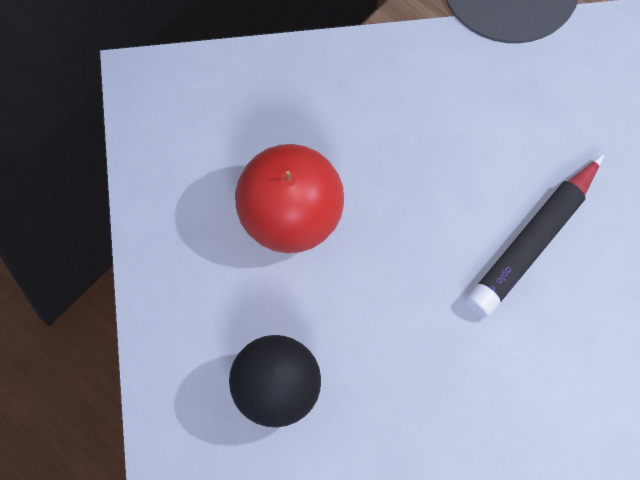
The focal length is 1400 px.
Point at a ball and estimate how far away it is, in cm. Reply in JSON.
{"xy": [275, 381], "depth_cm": 83.1}
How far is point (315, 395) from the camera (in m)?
0.848
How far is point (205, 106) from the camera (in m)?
0.956
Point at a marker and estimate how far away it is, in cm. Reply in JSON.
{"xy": [531, 242], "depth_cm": 90.1}
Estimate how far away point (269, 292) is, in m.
0.910
